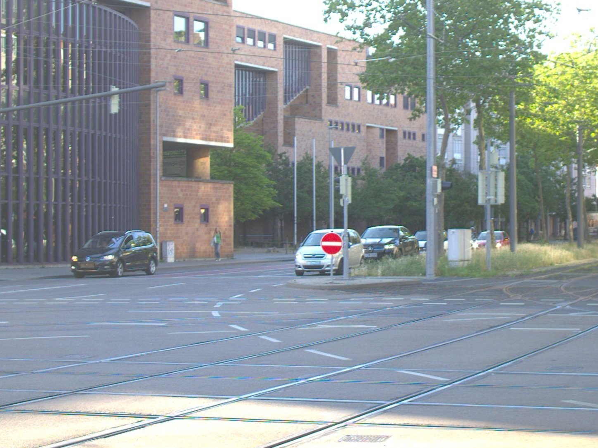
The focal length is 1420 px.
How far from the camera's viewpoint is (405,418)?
1216 cm

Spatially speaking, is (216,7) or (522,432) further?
(216,7)

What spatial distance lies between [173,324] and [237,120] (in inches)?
2109

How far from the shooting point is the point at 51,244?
5917 cm

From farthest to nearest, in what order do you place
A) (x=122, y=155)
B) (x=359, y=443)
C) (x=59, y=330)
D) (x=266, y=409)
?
(x=122, y=155), (x=59, y=330), (x=266, y=409), (x=359, y=443)

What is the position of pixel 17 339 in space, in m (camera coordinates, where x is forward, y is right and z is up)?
(21.28, -4.24, -1.72)

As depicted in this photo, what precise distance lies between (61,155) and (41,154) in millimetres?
1251

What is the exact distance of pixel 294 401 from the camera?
13.3m

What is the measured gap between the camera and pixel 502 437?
36.4ft

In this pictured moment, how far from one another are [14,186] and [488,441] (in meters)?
48.6

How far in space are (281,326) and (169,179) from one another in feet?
158

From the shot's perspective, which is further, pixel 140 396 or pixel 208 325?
pixel 208 325

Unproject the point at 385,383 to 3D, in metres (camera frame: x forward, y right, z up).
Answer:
(14.88, 0.91, -1.67)

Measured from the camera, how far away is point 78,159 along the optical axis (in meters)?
61.0

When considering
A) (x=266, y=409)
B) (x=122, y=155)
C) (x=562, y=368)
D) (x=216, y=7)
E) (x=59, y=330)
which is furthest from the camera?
(x=216, y=7)

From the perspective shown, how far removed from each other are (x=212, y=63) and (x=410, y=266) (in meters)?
31.3

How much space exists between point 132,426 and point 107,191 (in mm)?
52075

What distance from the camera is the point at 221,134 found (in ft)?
249

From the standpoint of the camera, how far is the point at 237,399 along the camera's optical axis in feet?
44.1

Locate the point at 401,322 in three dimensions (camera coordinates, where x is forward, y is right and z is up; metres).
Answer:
(24.55, 1.77, -1.70)

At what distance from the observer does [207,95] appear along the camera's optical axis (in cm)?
7490

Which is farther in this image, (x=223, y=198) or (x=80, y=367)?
(x=223, y=198)

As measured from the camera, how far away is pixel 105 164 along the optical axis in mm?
63030
